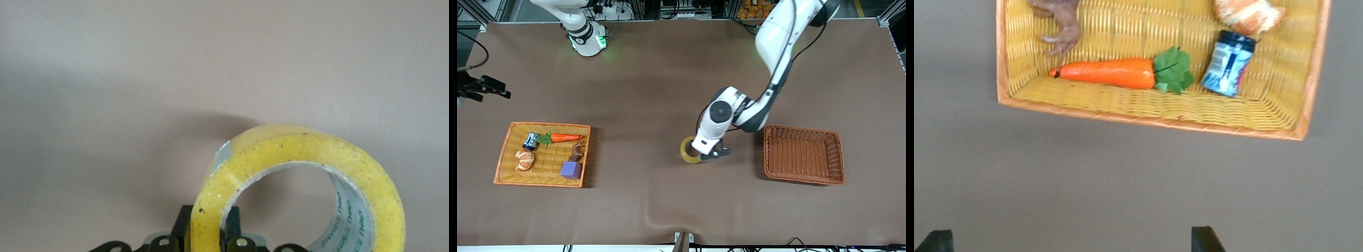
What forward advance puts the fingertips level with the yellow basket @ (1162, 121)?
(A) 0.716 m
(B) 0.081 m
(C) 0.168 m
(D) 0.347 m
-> (D)
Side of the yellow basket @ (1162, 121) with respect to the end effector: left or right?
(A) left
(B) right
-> (B)
